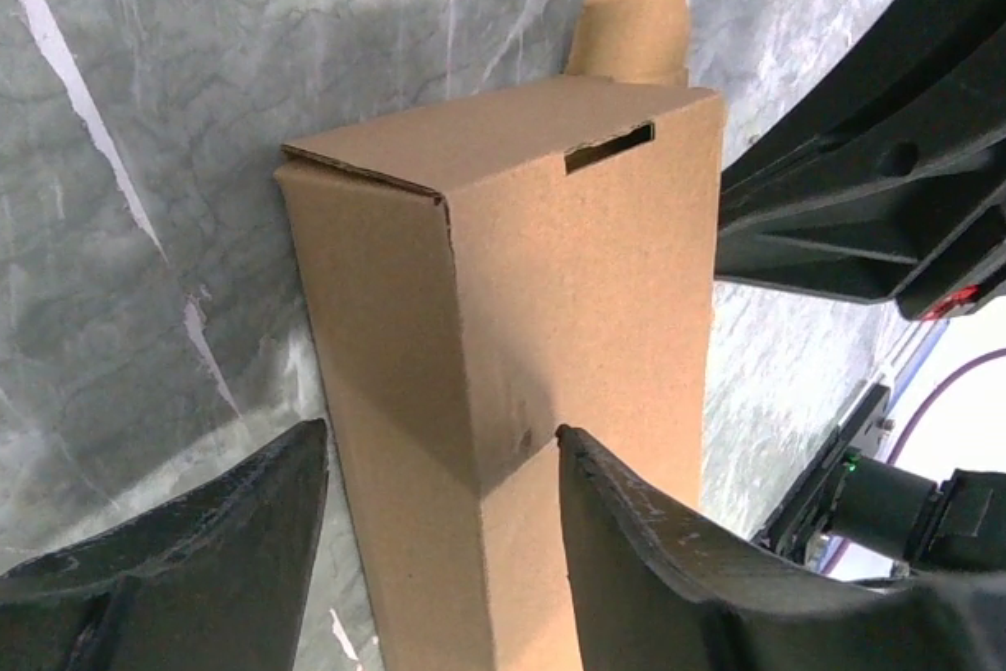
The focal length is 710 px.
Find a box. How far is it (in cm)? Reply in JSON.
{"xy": [503, 214], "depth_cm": 12.6}
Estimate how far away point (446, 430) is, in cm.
14.2
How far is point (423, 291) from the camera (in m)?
0.13
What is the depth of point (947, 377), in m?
0.66
